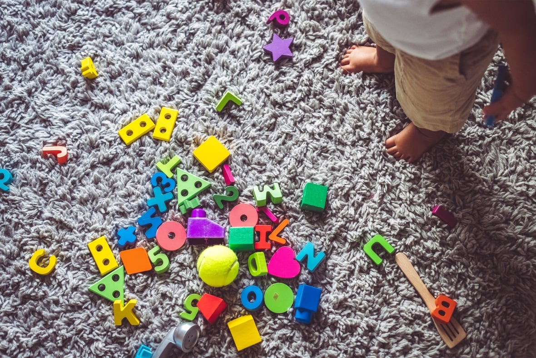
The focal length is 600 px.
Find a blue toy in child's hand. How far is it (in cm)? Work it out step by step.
Pixel: (497, 92)
Endpoints: (488, 128), (503, 65)
Size in the image = √((503 − 488)² + (128 − 65)²) = 65 px
Actual size ≈ 8.6 cm
Depth = focal length × actual size ÷ size in the image = 600 × 8.6 ÷ 65 = 79.4 cm
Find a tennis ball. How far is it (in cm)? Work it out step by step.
Pixel: (217, 265)
Endpoints: (214, 286), (221, 244)
Size in the image = √((221 − 214)² + (286 − 244)²) = 43 px
Actual size ≈ 6.7 cm
Depth = focal length × actual size ÷ size in the image = 600 × 6.7 ÷ 43 = 93.5 cm
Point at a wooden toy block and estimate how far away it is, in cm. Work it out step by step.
Pixel: (103, 255)
Endpoints: (95, 239), (110, 271)
Size in the image = √((110 − 95)² + (271 − 239)²) = 35 px
Actual size ≈ 5.8 cm
Depth = focal length × actual size ÷ size in the image = 600 × 5.8 ÷ 35 = 99.4 cm
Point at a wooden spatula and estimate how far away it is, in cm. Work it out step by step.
Pixel: (444, 330)
Endpoints: (398, 253), (458, 342)
Size in the image = √((458 − 398)² + (342 − 253)²) = 107 px
Actual size ≈ 17.0 cm
Depth = focal length × actual size ÷ size in the image = 600 × 17.0 ÷ 107 = 95.3 cm
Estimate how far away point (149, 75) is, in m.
1.08
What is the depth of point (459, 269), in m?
0.96
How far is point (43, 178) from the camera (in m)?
1.04
